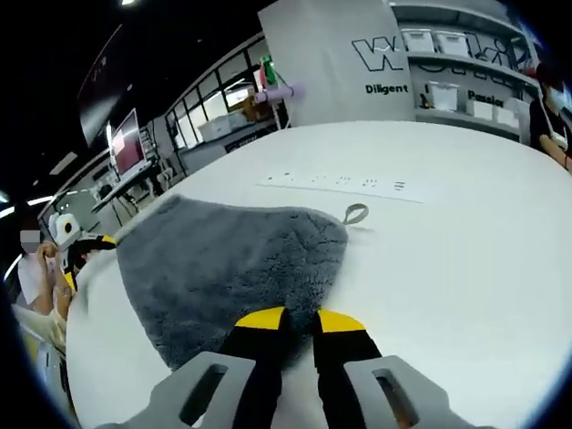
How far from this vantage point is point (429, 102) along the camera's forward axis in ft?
4.25

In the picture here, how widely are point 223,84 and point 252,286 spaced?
4.74 metres

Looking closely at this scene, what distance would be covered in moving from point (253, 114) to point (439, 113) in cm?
226.4

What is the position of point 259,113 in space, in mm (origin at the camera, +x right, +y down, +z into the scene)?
(-386, -1408, 2405)

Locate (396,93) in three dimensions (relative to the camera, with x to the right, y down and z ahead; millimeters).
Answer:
(1263, -1440, 1646)

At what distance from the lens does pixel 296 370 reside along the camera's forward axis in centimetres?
9.7

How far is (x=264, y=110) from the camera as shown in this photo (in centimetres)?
241.2

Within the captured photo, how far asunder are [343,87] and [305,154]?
6.957 feet

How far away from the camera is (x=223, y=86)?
3526mm

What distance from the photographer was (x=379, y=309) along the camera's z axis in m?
0.12

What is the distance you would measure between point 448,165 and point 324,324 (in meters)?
0.36

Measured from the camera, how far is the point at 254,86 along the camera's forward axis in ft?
10.40

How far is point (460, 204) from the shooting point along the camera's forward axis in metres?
0.17

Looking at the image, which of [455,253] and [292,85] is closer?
[455,253]

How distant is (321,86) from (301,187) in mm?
2346

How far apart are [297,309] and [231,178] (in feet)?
1.42

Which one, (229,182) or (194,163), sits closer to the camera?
(229,182)

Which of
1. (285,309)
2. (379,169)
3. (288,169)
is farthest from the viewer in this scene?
(288,169)

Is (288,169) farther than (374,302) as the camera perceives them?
Yes

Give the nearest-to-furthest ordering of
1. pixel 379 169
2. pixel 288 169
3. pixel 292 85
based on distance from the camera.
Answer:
pixel 379 169, pixel 288 169, pixel 292 85

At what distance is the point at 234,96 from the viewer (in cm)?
354.7

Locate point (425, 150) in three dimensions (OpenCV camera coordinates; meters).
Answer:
(0.310, -0.147, 0.331)

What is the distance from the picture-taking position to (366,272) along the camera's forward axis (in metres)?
0.15
